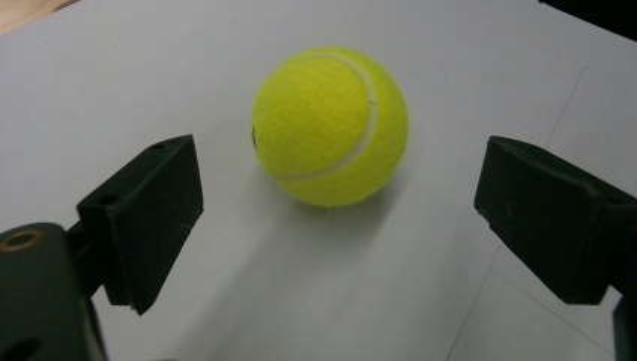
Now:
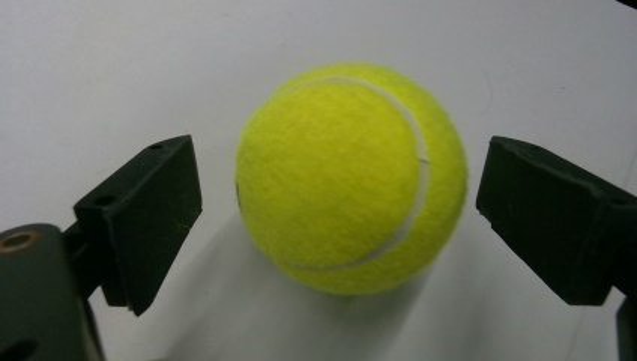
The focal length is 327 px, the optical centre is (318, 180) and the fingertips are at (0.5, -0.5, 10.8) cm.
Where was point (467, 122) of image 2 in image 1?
[426, 101]
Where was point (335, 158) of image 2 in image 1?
[316, 99]
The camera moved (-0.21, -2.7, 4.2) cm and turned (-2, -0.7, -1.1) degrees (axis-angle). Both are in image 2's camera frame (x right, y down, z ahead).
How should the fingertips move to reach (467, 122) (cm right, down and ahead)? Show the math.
Same point in image 1: (426, 101)
Lens distortion: small
Corrected for the turn = (426, 101) rotated by (2, 0.7, 1.1) degrees = (433, 91)
Disparity in x = 433 − 467 = -34 px
Pixels from centre = 433 − 318 = 115 px
Depth = (focal length × move right − pixels from centre × move ahead) / disparity = (327 × (-0.21) − 115 × 4.2) / (-34) = (-68.67 − 483) / (-34) = -551.67 / (-34) = 16.2 cm
Right of the camera = (x − centre x) × depth / focal length = (467 − 318) × 16.2 / 327 = 7.4 cm
Down from the camera = (y − centre y) × depth / focal length = (122 − 180) × 16.2 / 327 = -2.9 cm
From the fingertips = (right, down, depth) − fingertips = (7.4, -2.9, 16.2) − (0.5, -0.5, 10.8) = (6.9, -2.4, 5.4) cm
Between the fingers? no
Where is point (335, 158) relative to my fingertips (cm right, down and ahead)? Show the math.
Same point in image 1: (316, 99)
Lens distortion: small
Corrected for the turn = (316, 99) rotated by (2, 0.7, 1.1) degrees = (322, 87)
Disparity in y = 87 − 158 = -71 px
Pixels from centre = 87 − 180 = -93 px
Depth = (focal length × move down − pixels from centre × move ahead) / disparity = (327 × (-2.7) − (-93) × 4.2) / (-71) = (-882.9 − (-390.6)) / (-71) = -492.3 / (-71) = 6.9 cm
Right of the camera = (x − centre x) × depth / focal length = (335 − 318) × 6.9 / 327 = 0.4 cm
Down from the camera = (y − centre y) × depth / focal length = (158 − 180) × 6.9 / 327 = -0.5 cm
From the fingertips = (right, down, depth) − fingertips = (0.4, -0.5, 6.9) − (0.5, -0.5, 10.8) = (-0.1, 0.0, -3.9) cm
Between the fingers? maybe
